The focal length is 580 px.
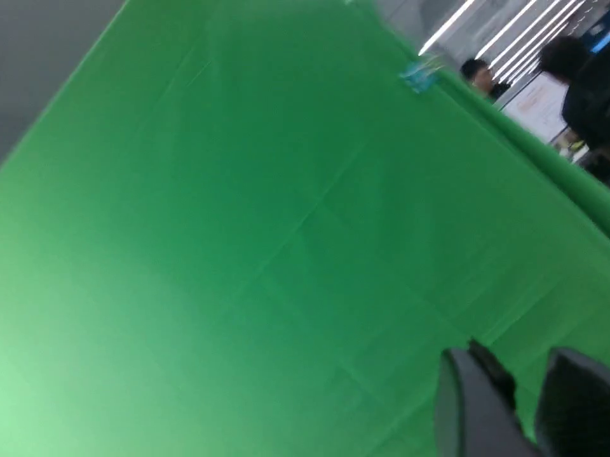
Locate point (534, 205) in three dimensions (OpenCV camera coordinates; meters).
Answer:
(0.230, -0.023, 0.585)

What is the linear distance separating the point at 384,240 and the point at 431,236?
1.97 inches

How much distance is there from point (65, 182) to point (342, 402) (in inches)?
16.71

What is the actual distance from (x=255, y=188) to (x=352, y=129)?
12.7 centimetres

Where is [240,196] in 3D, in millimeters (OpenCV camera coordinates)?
(-73, -36, 652)

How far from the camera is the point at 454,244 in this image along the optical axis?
1.993ft

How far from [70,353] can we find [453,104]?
0.555m

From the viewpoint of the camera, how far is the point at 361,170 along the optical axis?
61.6 cm

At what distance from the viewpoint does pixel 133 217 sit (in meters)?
0.688

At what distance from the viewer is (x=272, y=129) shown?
63.1 centimetres

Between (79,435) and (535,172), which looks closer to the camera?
(535,172)

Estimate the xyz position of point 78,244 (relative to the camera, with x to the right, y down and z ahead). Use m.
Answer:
(-0.280, 0.019, 0.710)

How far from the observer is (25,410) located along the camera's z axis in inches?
30.27

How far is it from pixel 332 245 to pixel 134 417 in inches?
13.66

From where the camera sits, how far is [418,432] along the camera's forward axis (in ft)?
2.135

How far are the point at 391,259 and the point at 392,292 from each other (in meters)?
0.038

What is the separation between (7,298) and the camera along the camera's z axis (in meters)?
0.746

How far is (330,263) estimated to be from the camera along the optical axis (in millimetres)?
640

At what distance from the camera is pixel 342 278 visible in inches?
25.18
